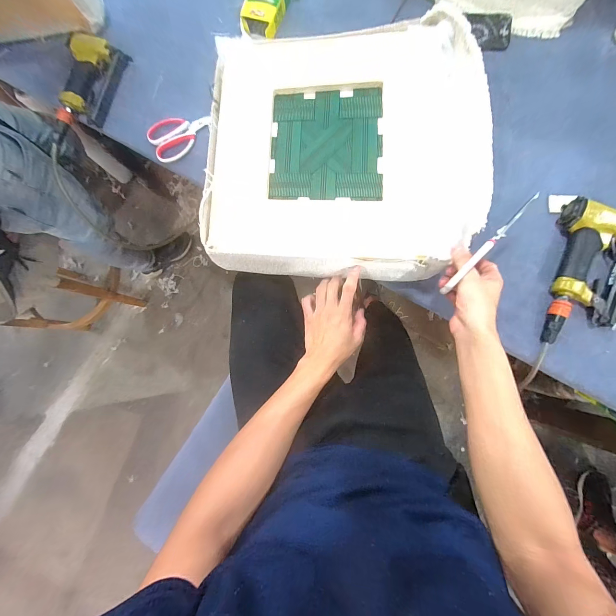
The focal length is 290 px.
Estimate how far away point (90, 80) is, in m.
0.636
